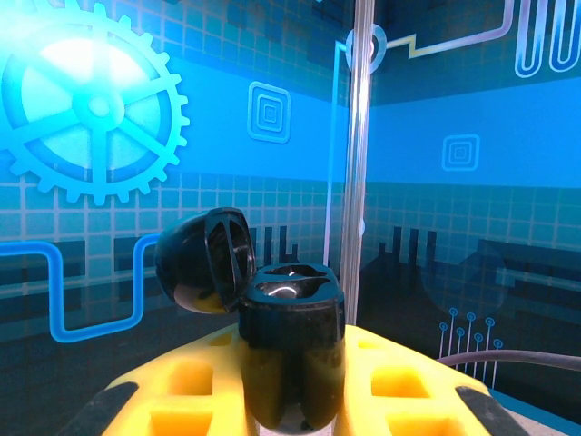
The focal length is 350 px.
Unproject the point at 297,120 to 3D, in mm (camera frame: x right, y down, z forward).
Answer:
(16, -218, 794)

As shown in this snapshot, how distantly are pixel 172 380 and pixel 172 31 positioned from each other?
2.111 feet

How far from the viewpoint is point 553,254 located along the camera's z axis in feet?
2.080

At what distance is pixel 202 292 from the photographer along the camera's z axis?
0.074 m

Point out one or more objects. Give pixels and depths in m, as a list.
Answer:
- black charging case (290, 345): 0.062 m

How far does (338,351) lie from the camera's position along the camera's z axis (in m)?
0.064

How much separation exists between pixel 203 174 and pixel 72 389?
0.395 metres

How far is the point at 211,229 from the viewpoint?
7.7 cm

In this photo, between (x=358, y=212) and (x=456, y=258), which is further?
(x=358, y=212)

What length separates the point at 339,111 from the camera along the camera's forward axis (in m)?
0.885

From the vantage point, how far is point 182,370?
70 mm

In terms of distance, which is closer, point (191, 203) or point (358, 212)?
point (191, 203)

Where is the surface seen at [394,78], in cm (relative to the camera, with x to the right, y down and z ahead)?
(25.1, -33.4, 84.7)

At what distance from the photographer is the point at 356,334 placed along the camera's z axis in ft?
0.273

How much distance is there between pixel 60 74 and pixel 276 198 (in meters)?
0.437

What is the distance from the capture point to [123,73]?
53.9 centimetres

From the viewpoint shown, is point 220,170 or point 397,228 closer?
point 220,170

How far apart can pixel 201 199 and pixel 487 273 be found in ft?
1.933
